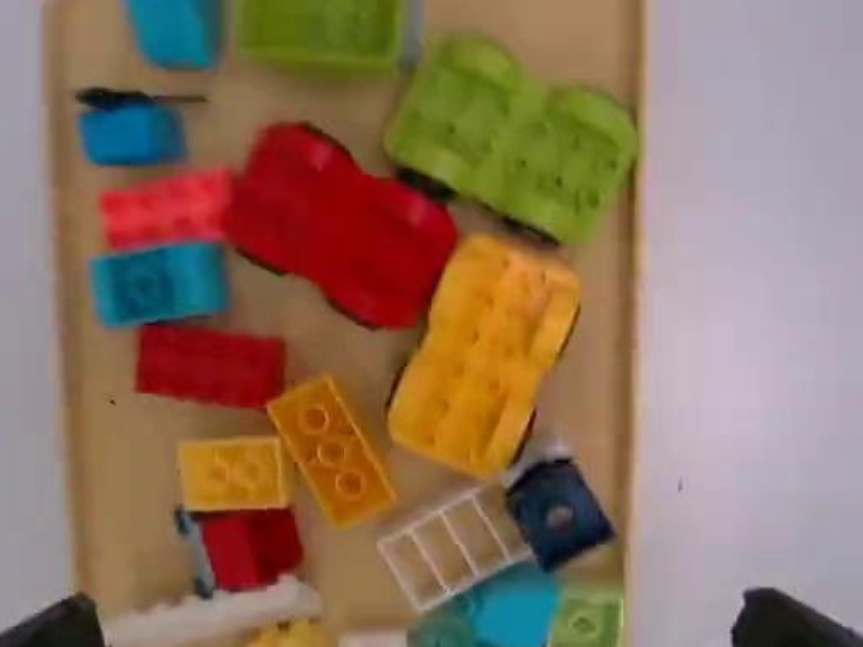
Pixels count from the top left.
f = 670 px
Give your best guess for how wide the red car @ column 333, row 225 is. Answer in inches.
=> 2.0 inches
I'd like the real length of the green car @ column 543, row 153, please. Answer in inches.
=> 3.8 inches
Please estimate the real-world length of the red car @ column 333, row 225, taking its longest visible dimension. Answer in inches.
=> 3.7 inches
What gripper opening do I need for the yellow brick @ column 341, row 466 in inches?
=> 1.3 inches
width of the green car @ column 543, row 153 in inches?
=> 2.0 inches
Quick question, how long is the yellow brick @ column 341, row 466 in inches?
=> 2.6 inches
